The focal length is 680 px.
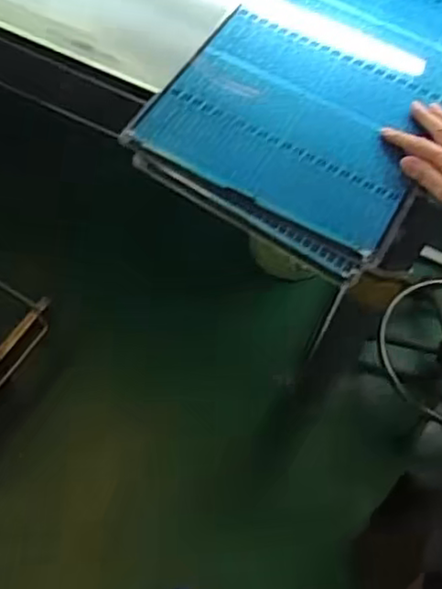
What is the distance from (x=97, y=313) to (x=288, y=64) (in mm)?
643

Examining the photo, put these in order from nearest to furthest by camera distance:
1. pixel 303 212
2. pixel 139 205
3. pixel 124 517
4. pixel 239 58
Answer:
pixel 303 212 → pixel 239 58 → pixel 139 205 → pixel 124 517

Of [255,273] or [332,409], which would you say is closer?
[255,273]

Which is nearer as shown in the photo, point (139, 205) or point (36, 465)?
point (139, 205)

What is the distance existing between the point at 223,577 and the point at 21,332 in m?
0.665

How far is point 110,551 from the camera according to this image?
1.400 metres

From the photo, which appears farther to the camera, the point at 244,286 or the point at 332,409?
the point at 332,409

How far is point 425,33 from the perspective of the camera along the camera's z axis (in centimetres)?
81.7

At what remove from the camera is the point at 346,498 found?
143.2 cm

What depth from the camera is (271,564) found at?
1431 mm

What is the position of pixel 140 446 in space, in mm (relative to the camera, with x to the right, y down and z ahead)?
(-163, 309, 1396)

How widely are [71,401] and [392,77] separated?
34.32 inches

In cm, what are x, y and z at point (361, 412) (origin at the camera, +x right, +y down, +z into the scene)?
(28.8, 24.3, 141.3)

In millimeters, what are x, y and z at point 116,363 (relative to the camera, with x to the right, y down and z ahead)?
(-201, 133, 1321)

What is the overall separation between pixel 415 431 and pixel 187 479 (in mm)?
479

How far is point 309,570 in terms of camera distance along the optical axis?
1.433 m

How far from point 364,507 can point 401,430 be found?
0.591 ft

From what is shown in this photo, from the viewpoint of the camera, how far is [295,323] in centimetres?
133.0

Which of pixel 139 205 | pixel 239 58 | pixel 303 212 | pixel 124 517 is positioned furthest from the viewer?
pixel 124 517

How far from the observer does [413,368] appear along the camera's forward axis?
1.445 metres

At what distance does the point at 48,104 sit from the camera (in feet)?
2.910

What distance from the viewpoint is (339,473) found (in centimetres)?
142.9

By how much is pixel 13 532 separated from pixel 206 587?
0.408 meters
